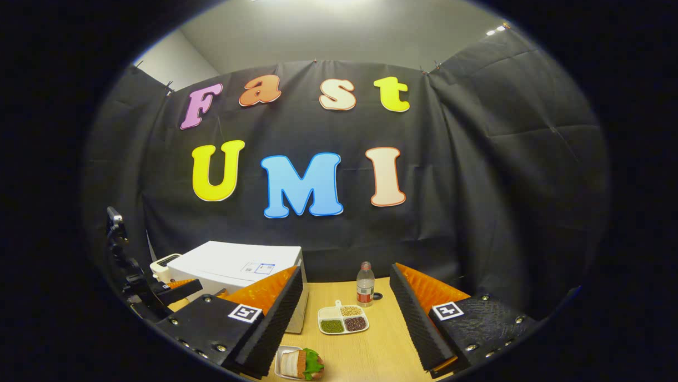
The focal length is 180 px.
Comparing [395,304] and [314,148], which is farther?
[314,148]

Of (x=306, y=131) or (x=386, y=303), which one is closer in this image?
(x=386, y=303)

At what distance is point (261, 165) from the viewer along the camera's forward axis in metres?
0.732

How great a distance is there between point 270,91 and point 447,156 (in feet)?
3.183

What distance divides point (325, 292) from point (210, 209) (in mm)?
671

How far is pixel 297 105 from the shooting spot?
756mm

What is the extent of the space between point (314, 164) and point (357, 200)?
0.857 ft

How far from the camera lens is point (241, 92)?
71.0 cm

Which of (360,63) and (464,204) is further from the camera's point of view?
(360,63)

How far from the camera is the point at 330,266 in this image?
0.751 meters

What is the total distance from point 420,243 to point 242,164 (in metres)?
0.948

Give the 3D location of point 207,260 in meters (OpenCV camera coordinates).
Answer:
(-0.426, 0.251, 0.413)

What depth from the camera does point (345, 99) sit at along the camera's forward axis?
79.1 centimetres

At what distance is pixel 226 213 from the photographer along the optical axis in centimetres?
70.2

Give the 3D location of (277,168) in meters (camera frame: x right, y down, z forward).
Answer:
(-0.268, -0.113, 0.744)

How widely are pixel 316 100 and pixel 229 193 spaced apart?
2.118 ft

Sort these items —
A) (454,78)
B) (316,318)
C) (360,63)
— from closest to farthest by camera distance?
(316,318) → (454,78) → (360,63)

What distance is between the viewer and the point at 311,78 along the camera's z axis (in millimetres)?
772

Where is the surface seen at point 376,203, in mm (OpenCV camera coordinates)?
(168, 62, 781)

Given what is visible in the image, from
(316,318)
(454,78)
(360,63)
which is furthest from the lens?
(360,63)

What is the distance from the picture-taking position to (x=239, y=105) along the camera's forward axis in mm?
709

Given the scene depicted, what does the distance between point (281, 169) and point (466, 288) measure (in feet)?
3.584

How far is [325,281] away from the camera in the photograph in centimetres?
74.4
